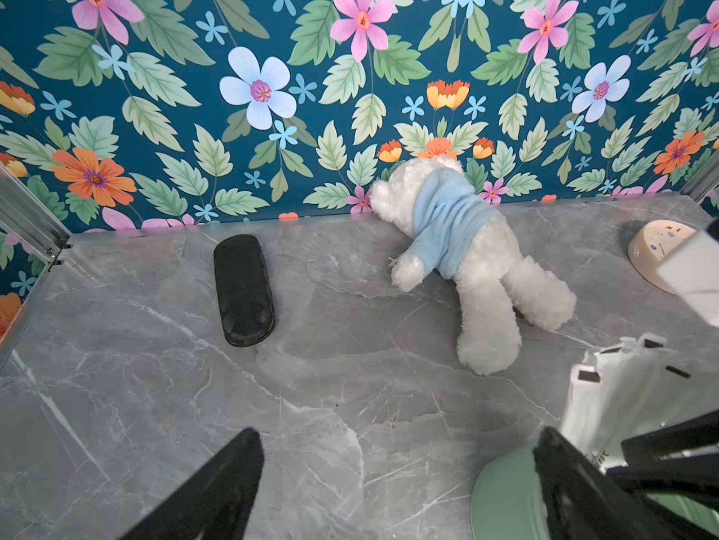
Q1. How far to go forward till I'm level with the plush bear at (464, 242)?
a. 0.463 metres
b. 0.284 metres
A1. b

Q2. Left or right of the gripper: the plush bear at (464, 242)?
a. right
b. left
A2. a

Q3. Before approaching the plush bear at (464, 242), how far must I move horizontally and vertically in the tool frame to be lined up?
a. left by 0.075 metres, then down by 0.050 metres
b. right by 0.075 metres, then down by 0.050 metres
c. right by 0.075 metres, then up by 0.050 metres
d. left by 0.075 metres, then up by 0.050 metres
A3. b

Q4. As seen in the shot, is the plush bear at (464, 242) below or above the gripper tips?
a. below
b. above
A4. b

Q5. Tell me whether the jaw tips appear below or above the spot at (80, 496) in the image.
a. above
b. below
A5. a

